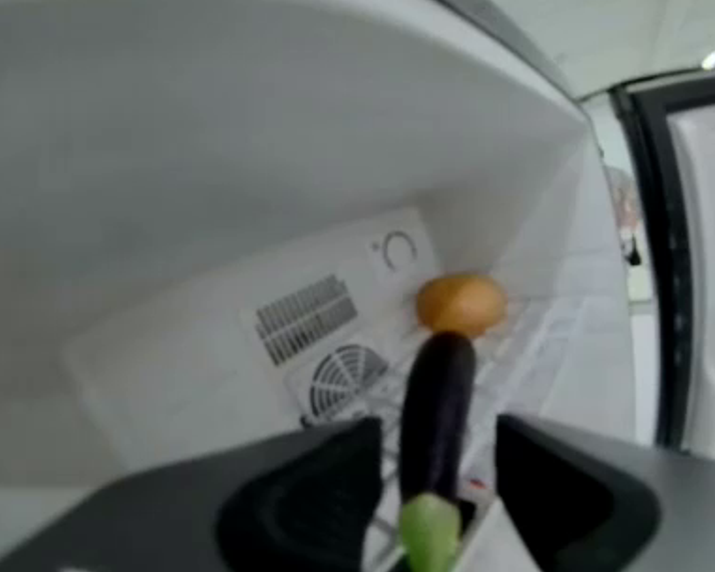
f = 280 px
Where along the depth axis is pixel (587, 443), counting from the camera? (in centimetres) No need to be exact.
It's roughly 5 cm from the lens.
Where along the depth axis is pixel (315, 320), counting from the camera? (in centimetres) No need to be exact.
It's roughly 25 cm from the lens.
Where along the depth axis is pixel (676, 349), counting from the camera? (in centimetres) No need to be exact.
It's roughly 15 cm from the lens.
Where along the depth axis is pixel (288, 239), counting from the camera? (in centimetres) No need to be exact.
It's roughly 22 cm from the lens.
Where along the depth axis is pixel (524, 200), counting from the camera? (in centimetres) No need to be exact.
It's roughly 23 cm from the lens.
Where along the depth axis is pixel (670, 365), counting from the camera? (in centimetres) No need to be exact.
It's roughly 16 cm from the lens.
